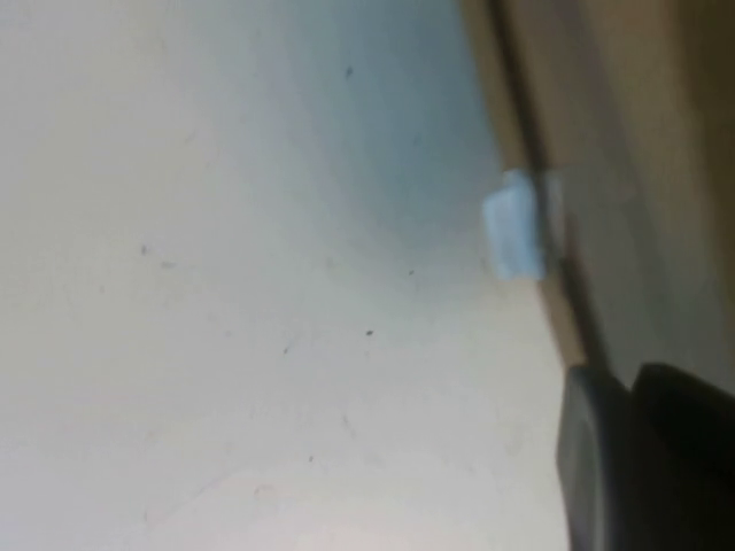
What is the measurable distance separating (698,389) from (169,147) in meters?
0.265

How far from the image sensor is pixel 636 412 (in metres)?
0.079

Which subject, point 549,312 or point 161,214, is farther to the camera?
point 549,312

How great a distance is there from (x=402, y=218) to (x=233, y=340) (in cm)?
10.5

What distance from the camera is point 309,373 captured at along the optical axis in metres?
0.341

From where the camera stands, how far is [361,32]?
34.1 cm

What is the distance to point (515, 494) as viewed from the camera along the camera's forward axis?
389 mm

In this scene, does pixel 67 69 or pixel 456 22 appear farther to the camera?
pixel 456 22

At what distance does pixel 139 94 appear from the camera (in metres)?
0.306

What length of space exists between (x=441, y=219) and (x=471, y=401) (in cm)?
10.0

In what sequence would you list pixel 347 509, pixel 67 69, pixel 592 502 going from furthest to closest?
pixel 347 509 > pixel 67 69 > pixel 592 502

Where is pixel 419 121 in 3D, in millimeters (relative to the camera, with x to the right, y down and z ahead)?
(32, -84, 357)

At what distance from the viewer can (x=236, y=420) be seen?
12.92 inches

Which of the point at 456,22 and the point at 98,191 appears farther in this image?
the point at 456,22

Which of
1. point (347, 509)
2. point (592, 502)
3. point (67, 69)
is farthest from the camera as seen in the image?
point (347, 509)

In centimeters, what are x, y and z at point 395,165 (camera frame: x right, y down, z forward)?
(1.9, -6.0, 35.3)

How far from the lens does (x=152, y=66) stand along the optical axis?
0.307 m

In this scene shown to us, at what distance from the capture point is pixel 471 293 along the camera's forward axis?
14.73 inches

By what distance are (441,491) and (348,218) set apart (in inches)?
6.03

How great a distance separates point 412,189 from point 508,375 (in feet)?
0.384

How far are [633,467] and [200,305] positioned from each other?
290 mm

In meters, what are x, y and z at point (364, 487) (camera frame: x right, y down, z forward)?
(0.003, 0.103, 0.352)

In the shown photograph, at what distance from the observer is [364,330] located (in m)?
0.351
